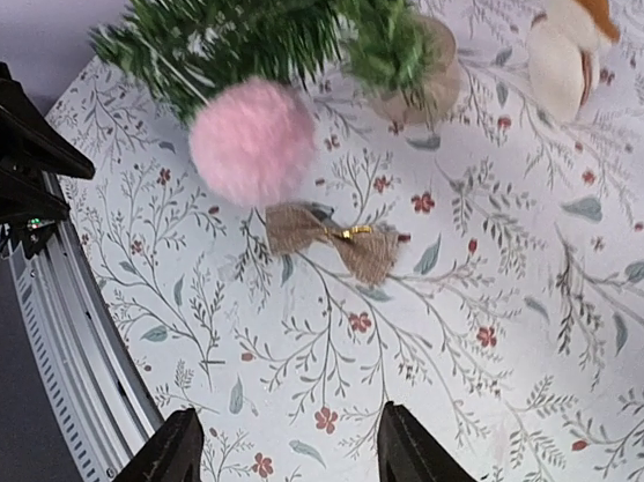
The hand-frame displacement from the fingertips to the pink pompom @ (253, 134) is 0 inches left, 2 inches up and 3 inches forward.
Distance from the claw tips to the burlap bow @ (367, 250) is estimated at 8 inches.
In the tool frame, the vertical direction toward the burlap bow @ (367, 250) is down.
